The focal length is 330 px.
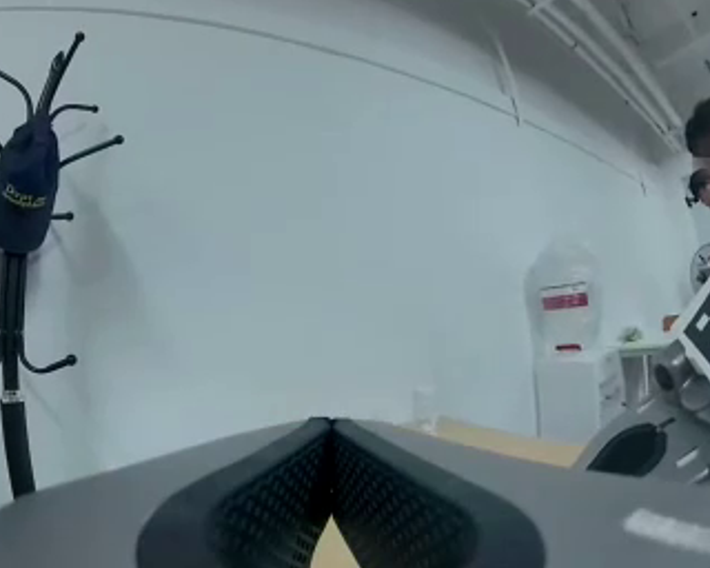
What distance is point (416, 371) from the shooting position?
3.481 feet

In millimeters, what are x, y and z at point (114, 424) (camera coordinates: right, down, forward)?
(-551, 339, 641)

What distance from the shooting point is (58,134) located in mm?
636

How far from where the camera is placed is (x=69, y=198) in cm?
64.5

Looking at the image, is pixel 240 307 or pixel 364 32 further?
pixel 364 32

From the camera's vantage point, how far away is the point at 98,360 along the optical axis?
0.646m

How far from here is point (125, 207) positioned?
714 millimetres

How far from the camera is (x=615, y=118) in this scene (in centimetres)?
273.3

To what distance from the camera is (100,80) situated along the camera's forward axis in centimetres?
69.7

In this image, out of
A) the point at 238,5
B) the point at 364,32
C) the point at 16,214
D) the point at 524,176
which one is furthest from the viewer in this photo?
the point at 524,176

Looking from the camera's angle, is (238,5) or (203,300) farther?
(238,5)

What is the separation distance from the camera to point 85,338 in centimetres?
63.7

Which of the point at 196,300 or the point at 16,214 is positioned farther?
the point at 196,300

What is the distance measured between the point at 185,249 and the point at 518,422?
1381mm

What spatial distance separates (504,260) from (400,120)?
2.360ft

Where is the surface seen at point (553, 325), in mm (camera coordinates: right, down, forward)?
(843, 181, 1329)

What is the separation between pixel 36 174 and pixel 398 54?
1.409 meters

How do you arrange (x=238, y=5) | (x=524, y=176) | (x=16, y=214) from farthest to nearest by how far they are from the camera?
1. (x=524, y=176)
2. (x=238, y=5)
3. (x=16, y=214)

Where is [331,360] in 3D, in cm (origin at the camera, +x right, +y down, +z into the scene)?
(-6.3, 21.5, 92.7)

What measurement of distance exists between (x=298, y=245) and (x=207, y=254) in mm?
254

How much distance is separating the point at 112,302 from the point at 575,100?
3165 mm

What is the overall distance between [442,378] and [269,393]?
1.927 ft

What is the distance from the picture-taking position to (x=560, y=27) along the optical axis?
1543 millimetres
